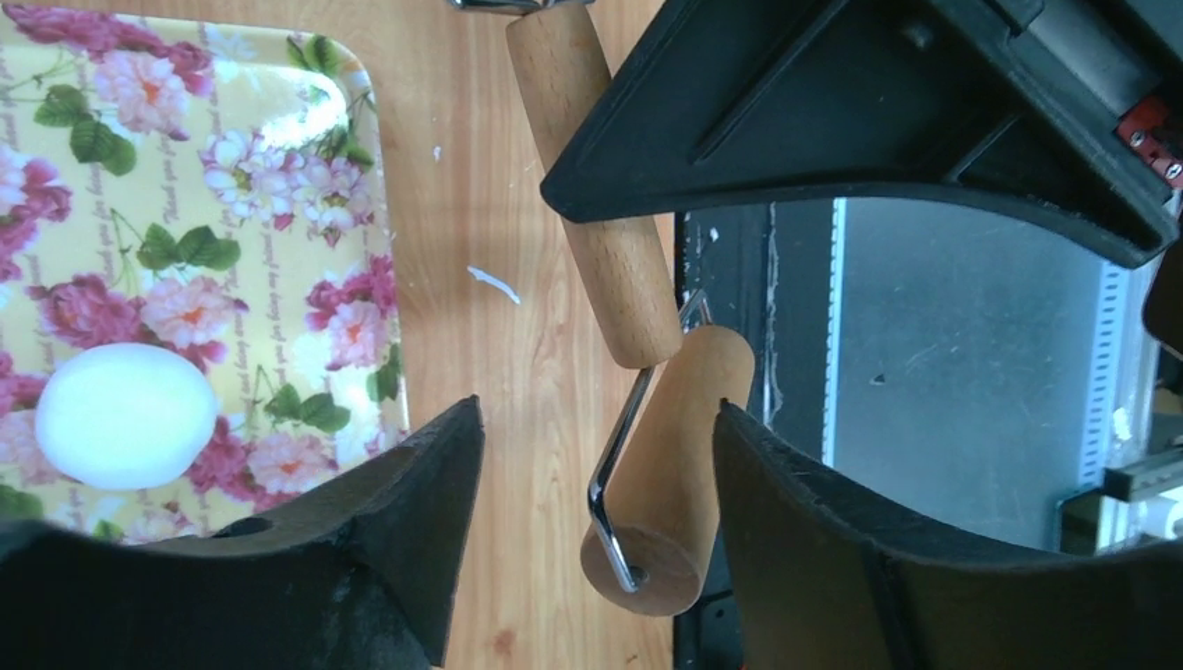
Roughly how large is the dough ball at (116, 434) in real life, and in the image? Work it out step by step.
True span ≈ 5.8 cm
Endpoints: (93, 486), (157, 347)
Span in the image = √((157 − 93)² + (486 − 347)²) = 153 px
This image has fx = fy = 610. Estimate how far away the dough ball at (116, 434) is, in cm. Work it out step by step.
Distance = focal length × true span ÷ span in the image = 610 × 5.8 ÷ 153 = 23.1 cm
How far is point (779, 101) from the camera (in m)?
0.117
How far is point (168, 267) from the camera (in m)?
0.254
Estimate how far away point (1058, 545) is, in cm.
58.9
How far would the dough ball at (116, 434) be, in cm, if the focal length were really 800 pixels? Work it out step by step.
Distance = focal length × true span ÷ span in the image = 800 × 5.8 ÷ 153 = 30.3 cm
